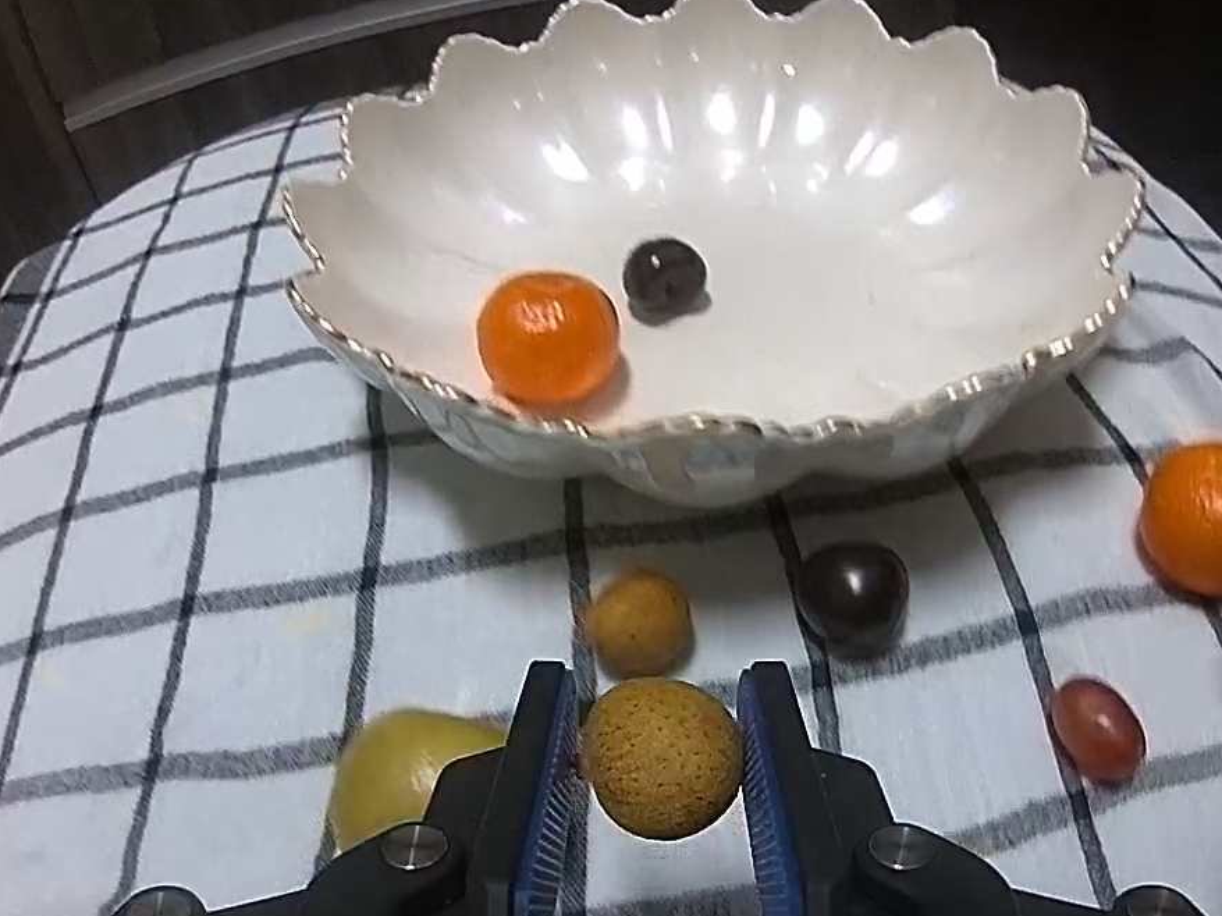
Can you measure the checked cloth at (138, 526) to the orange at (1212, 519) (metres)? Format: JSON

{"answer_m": 0.331}

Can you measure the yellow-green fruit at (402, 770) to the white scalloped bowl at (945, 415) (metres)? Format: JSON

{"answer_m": 0.136}

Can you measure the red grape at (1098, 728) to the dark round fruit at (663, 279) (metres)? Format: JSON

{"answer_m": 0.192}

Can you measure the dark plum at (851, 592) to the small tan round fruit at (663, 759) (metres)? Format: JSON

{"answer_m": 0.113}

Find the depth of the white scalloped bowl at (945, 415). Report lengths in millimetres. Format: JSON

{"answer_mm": 181}

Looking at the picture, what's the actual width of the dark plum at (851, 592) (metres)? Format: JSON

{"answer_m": 0.028}

